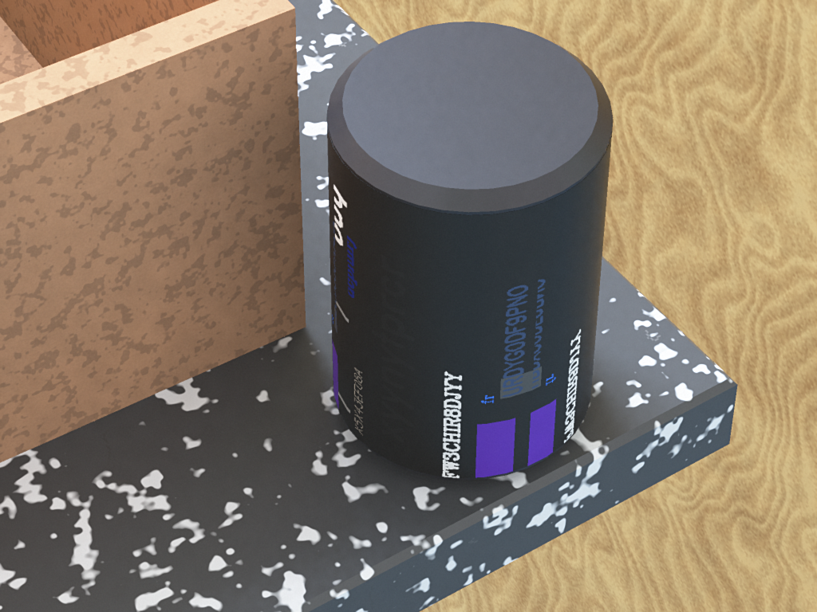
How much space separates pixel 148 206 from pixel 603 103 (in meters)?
0.125

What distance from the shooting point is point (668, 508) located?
138.8cm

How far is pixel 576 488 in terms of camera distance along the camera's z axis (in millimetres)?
738

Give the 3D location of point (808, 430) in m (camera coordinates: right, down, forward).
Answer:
(0.190, 0.059, 1.234)

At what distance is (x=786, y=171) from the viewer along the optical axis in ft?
3.803

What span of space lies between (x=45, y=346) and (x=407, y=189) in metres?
0.122

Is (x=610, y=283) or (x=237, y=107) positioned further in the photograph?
(x=610, y=283)

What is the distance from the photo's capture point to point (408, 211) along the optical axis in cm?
65.3

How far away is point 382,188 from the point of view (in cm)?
65.4

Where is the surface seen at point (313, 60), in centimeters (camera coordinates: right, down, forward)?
(-3.1, -8.0, 85.3)

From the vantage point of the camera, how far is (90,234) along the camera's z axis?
0.693 metres

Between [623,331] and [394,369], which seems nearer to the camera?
[394,369]

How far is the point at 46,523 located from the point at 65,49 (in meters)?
0.175

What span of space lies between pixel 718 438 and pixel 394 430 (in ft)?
0.359

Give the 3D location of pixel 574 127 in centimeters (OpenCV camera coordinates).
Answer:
(4.2, -4.5, 66.4)

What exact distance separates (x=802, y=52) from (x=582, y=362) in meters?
0.433

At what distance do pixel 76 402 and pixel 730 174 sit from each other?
534 mm

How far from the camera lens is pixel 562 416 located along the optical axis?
0.720m

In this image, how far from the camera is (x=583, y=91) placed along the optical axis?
0.675 metres

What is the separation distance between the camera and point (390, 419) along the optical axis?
2.336 feet
